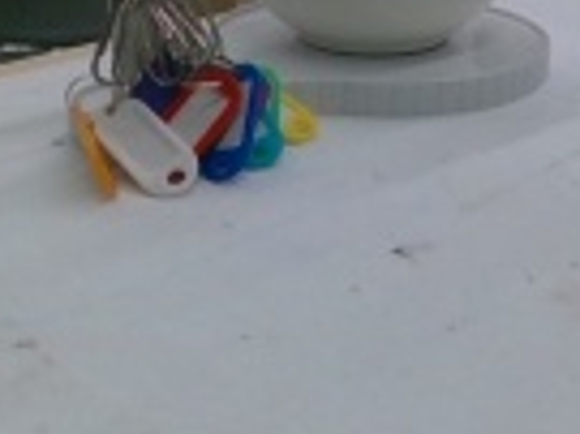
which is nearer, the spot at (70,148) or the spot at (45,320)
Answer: spot at (45,320)
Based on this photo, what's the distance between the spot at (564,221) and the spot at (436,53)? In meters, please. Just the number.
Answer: 0.150
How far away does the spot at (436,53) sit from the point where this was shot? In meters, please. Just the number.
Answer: 0.435
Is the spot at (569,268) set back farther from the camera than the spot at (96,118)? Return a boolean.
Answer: False
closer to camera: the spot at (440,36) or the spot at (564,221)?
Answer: spot at (564,221)
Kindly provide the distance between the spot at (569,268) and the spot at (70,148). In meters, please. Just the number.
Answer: 0.193
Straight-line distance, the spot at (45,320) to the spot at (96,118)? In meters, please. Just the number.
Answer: 0.118
